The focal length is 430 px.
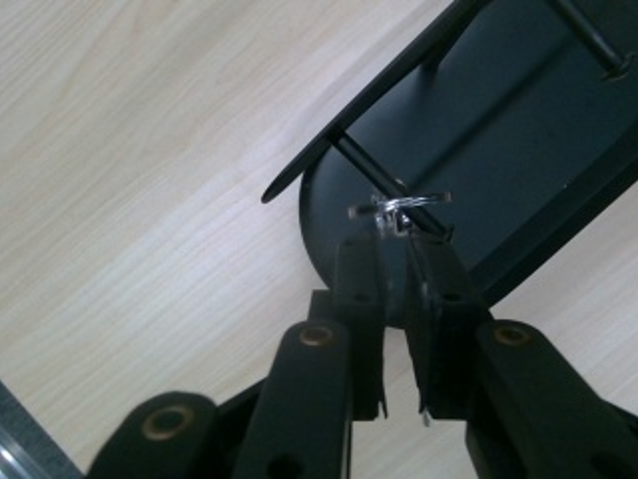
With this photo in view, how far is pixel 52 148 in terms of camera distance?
0.30m

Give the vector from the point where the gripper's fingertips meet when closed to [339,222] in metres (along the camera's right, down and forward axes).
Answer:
(-0.003, -0.019, 0.180)

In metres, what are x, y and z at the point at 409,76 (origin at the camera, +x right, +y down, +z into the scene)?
(0.061, -0.109, 0.287)

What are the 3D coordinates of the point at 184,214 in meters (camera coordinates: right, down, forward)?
(-0.091, -0.017, 0.302)

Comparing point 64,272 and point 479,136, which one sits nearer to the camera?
point 479,136

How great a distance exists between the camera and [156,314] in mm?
306

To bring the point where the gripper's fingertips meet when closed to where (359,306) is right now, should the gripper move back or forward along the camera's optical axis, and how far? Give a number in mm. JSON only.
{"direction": "back", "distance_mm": 34}

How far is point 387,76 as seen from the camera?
28.1 cm

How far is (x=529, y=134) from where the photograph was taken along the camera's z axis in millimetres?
282

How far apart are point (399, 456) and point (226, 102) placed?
27.2 cm

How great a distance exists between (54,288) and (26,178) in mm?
77

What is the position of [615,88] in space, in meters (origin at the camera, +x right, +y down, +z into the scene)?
(0.200, -0.102, 0.277)

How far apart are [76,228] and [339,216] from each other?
0.18 meters

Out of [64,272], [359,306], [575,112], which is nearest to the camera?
[359,306]

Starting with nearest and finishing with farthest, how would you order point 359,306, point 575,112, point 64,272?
1. point 359,306
2. point 575,112
3. point 64,272

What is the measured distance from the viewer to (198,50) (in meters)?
0.30

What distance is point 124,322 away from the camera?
30.8cm

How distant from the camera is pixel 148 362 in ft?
1.01

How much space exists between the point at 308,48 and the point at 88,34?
14.8 centimetres

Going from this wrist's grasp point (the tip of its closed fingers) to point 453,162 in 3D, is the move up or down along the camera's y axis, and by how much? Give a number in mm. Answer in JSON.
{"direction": "up", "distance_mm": 59}

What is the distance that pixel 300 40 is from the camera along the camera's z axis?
29.3 centimetres

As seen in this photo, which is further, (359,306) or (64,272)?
(64,272)

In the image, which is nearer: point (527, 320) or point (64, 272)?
point (527, 320)

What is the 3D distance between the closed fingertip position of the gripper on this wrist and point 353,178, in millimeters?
185

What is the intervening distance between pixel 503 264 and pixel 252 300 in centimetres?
17.4

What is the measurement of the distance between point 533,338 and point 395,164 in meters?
0.23

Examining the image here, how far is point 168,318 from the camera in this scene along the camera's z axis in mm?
305
